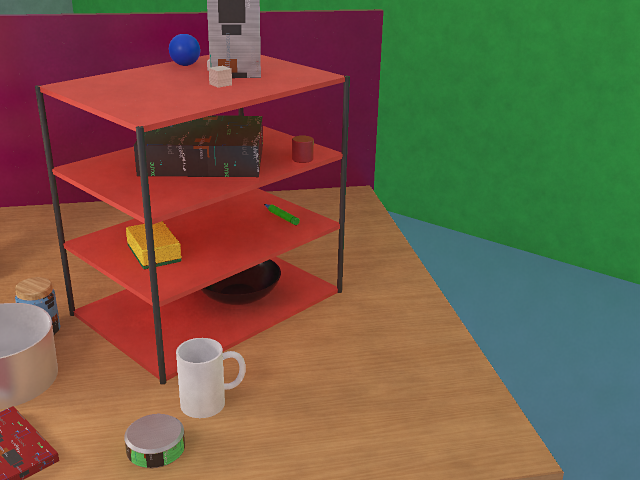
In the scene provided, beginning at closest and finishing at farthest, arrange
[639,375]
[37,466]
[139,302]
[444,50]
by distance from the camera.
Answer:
[37,466], [139,302], [639,375], [444,50]

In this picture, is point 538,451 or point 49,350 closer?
point 538,451

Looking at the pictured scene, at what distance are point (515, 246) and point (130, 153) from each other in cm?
224.8

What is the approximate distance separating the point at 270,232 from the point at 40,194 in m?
0.764

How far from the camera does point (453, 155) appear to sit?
129.05 inches

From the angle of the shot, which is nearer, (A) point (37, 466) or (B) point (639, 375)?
(A) point (37, 466)

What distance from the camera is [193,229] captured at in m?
1.416

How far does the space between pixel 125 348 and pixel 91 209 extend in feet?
2.133

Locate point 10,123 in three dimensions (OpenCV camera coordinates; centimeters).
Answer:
(-73.6, -27.7, 177.7)

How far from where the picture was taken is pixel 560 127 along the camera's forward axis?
295.3 cm

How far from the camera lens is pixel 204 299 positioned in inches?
57.70

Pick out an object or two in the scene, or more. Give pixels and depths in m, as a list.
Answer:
- sponge (162, 244): 1.278 m
- cube (220, 76): 1.235 m

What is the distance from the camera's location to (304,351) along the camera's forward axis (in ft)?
4.361

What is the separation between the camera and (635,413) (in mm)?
2274

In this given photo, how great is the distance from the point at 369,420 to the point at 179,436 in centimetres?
29.4

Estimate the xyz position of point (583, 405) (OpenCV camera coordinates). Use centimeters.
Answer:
(81.3, 51.0, 230.4)

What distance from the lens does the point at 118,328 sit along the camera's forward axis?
4.489ft

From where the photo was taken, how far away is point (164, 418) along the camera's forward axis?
110.8 centimetres
